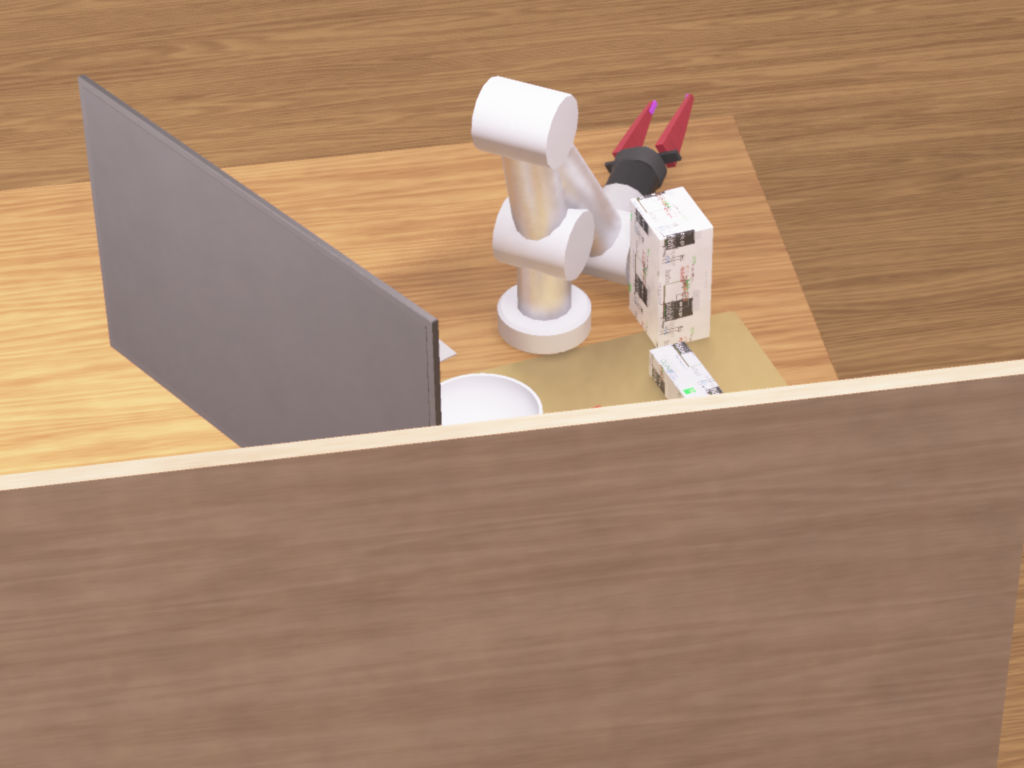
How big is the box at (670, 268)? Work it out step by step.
Actual size ≈ 18.0 cm
Edges: (670, 344), (671, 190)
Size in the image = √((671 − 670)² + (344 − 190)²) = 154 px
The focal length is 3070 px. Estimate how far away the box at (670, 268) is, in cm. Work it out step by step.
Distance from the camera = focal length × actual size ÷ size in the image = 3070 × 18.0 ÷ 154 = 358.8 cm
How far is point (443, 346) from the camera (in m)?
3.59
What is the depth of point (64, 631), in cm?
276.1
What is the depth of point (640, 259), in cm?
356.1
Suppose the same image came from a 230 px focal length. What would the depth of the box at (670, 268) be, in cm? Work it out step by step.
Distance from the camera = focal length × actual size ÷ size in the image = 230 × 18.0 ÷ 154 = 26.9 cm
